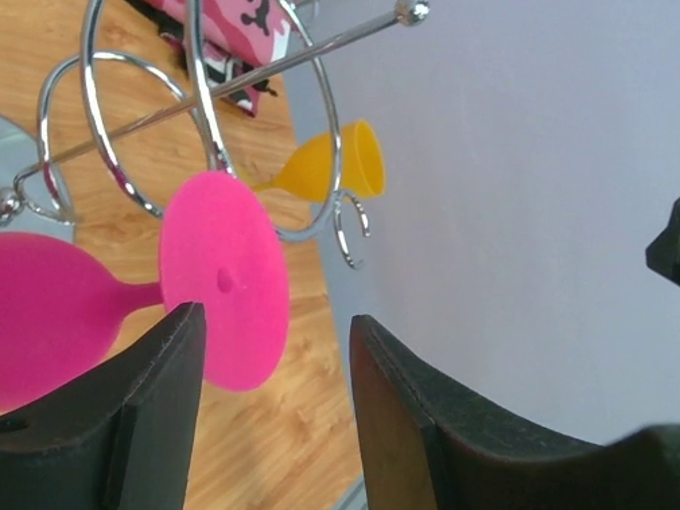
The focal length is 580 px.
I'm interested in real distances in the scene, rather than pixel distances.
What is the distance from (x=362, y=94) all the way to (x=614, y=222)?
390 mm

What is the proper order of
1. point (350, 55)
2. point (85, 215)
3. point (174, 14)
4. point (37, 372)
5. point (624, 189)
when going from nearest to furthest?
point (37, 372) < point (85, 215) < point (174, 14) < point (624, 189) < point (350, 55)

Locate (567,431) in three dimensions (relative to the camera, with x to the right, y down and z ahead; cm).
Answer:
(30.4, 23.8, 82.1)

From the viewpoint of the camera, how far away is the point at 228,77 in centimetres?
67.0

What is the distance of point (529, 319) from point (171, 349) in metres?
0.78

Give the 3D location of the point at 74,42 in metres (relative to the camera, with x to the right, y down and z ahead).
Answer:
(-0.228, -0.183, 0.474)

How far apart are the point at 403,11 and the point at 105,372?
0.641 feet

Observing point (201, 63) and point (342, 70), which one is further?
point (342, 70)

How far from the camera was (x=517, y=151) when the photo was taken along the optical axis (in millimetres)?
817

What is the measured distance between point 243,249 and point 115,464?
14.0 centimetres

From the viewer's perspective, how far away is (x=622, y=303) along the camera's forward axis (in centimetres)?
78.5

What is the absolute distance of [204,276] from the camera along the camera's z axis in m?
0.19

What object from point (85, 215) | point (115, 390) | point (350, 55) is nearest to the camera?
point (115, 390)

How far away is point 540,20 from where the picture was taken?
79.5 cm

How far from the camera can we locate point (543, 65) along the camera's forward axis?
798mm

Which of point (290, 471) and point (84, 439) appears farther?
point (290, 471)

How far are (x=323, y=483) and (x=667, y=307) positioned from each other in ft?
1.58

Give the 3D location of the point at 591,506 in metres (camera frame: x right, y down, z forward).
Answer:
(0.017, 0.018, 0.043)

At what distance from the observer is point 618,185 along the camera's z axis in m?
0.78

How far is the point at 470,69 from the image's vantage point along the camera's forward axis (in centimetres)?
83.2

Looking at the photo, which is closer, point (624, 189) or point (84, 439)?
point (84, 439)

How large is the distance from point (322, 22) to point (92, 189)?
569 mm

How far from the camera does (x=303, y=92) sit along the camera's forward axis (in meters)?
0.92
